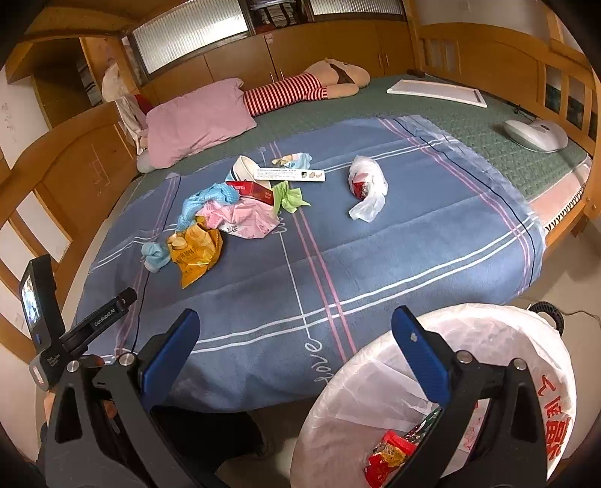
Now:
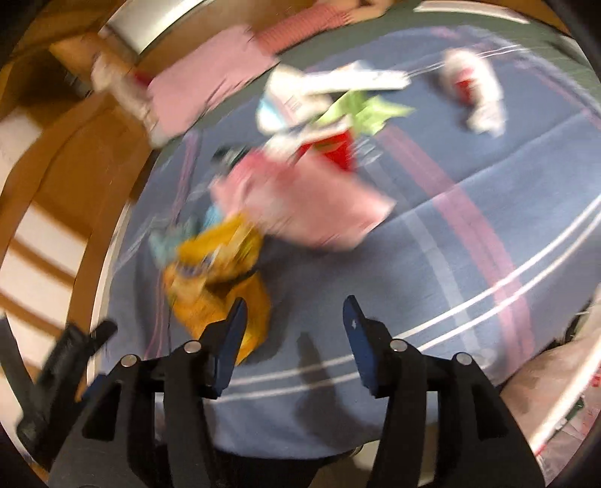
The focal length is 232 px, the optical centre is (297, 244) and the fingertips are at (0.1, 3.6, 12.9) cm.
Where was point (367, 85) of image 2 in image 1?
[297, 178]
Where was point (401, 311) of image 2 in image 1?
[271, 313]
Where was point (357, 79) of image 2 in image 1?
[291, 173]
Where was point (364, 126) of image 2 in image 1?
[283, 210]
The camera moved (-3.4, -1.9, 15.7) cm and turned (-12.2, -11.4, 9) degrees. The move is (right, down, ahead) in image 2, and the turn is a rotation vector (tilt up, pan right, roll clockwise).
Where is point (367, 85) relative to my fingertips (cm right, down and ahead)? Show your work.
Same point in image 1: (297, 178)
Lens distortion: too large to triangulate
Depth by eye: about 22.2 cm
Right of the camera: about 8.4 cm
Down from the camera: about -19.2 cm
From the fingertips = (right, down, depth) - fingertips = (8.4, -19.2, 22.2) - (0.1, 3.6, 12.9) = (8.3, -22.8, 9.3) cm
If I closed now, would that point be between the fingertips? no
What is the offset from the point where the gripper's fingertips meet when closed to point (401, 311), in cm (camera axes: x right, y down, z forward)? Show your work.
Same point in image 1: (271, 313)
Lens distortion: too large to triangulate
Depth by eye: about 13.7 cm
Right of the camera: about 6.8 cm
Down from the camera: about 4.5 cm
From the fingertips = (right, down, depth) - fingertips = (6.8, 4.5, 13.7) - (0.1, 3.6, 12.9) = (6.7, 0.9, 0.8) cm
If I closed now, would that point be between the fingertips? no
